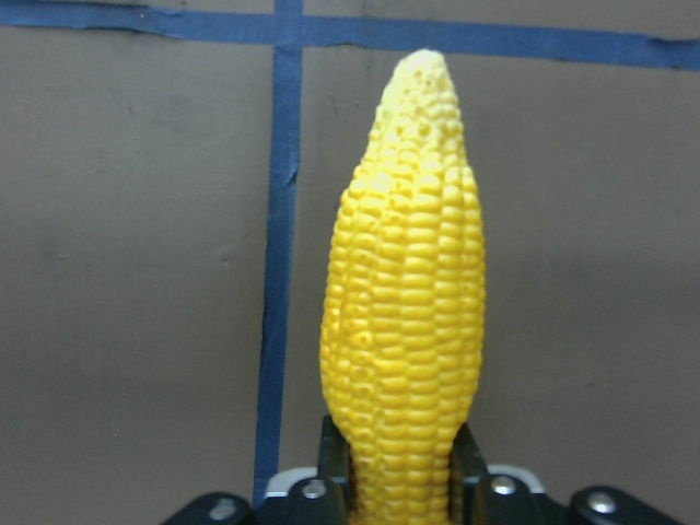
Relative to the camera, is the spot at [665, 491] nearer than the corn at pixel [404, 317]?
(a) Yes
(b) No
b

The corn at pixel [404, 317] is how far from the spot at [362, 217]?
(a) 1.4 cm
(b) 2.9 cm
b

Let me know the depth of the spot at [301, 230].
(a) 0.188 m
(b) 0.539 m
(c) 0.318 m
a

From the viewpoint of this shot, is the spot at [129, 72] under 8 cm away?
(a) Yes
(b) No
b

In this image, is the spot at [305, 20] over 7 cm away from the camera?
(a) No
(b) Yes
b

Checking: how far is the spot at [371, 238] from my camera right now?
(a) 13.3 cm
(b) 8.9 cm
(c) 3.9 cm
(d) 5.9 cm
a

